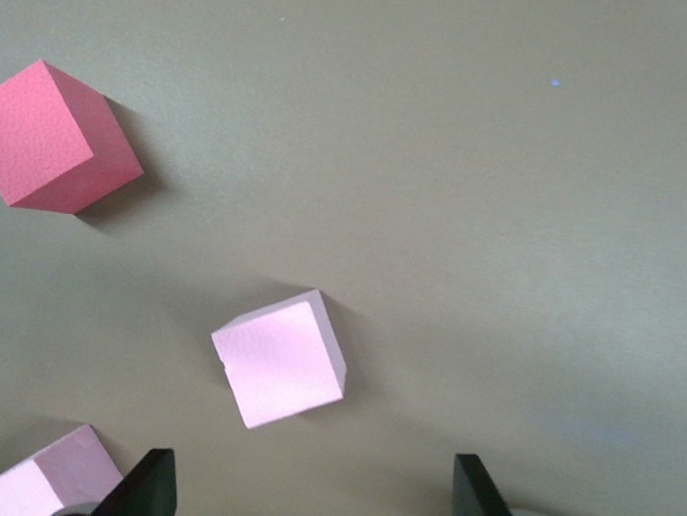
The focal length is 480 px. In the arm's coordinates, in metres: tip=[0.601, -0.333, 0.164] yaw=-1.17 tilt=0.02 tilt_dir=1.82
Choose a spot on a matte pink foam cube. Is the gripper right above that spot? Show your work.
Matte pink foam cube: pixel (45, 135)
Where the gripper would land: (331, 391)
Offset right in the image ≈ -0.159 m
Offset up in the image ≈ 0.149 m
Image right, in the arm's axes = (cos(yaw), sin(yaw)) = (cos(-1.17), sin(-1.17)) = (0.390, -0.921)
Image up, in the arm's axes = (-sin(yaw), cos(yaw)) = (0.921, 0.390)
Move = offset right × image right + offset up × image up = -0.159 × (0.390, -0.921) + 0.149 × (0.921, 0.390) = (0.075, 0.205) m
New position = tip + move = (0.601, -0.333) + (0.075, 0.205) = (0.676, -0.128) m
Distance to move = √(0.075² + 0.205²) = 0.218 m
Lined up (within 0.02 m)? 0.218 ≥ 0.02, so no
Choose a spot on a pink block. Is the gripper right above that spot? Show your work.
Pink block: pixel (73, 471)
Where the gripper would land: (331, 391)
Offset right in the image ≈ -0.173 m
Offset up in the image ≈ -0.060 m
Image right, in the arm's axes = (cos(yaw), sin(yaw)) = (cos(-1.17), sin(-1.17)) = (0.390, -0.921)
Image up, in the arm's axes = (-sin(yaw), cos(yaw)) = (0.921, 0.390)
Move = offset right × image right + offset up × image up = -0.173 × (0.390, -0.921) + (-0.060) × (0.921, 0.390) = (-0.123, 0.136) m
New position = tip + move = (0.601, -0.333) + (-0.123, 0.136) = (0.478, -0.197) m
Distance to move = √((-0.123)² + 0.136²) = 0.183 m
Lined up (within 0.02 m)? 0.183 ≥ 0.02, so no
